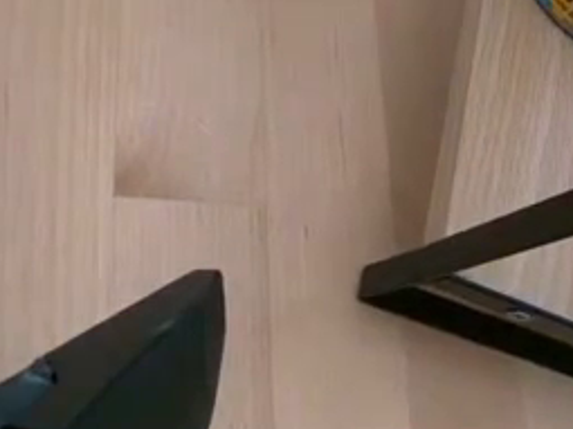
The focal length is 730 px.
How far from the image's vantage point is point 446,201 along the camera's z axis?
230mm

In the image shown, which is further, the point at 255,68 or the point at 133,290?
the point at 255,68

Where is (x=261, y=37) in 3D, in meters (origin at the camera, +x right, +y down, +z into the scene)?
(-0.009, -0.066, 0.271)

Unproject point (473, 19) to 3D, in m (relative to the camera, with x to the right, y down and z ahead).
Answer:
(0.067, -0.070, 0.256)

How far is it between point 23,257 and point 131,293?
0.106ft

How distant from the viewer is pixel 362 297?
0.25m

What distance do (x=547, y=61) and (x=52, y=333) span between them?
0.625 feet

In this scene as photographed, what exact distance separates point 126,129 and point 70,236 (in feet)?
0.13

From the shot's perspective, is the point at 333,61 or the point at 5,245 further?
the point at 333,61

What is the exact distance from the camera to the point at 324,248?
257 mm

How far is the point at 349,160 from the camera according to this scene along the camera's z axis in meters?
0.27

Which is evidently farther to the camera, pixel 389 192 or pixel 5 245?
pixel 389 192

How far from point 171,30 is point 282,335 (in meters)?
0.11

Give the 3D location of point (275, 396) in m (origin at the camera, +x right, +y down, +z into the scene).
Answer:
(-0.003, 0.057, 0.236)

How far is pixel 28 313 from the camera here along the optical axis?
21.6 cm

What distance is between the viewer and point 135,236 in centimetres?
23.3

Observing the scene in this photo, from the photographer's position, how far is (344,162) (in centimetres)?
27.0

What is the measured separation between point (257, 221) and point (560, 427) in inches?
5.52

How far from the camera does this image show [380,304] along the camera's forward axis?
0.838 feet

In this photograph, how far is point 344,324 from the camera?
25.2 cm

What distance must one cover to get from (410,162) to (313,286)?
2.57 inches
